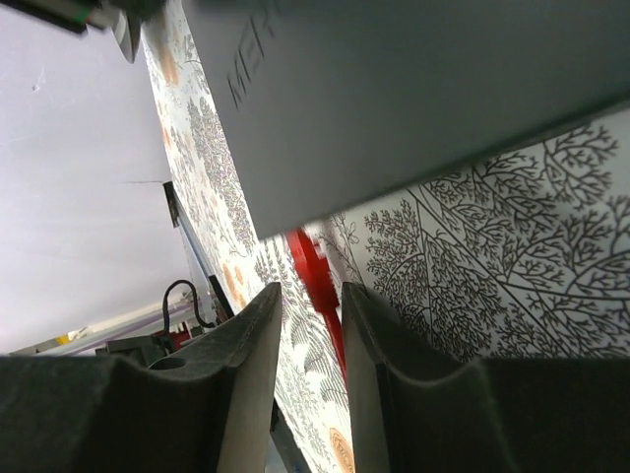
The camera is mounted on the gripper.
Input: How much more forward travel do the fingers need to be level with the red plug in centimeters?
Output: 1.2 centimeters
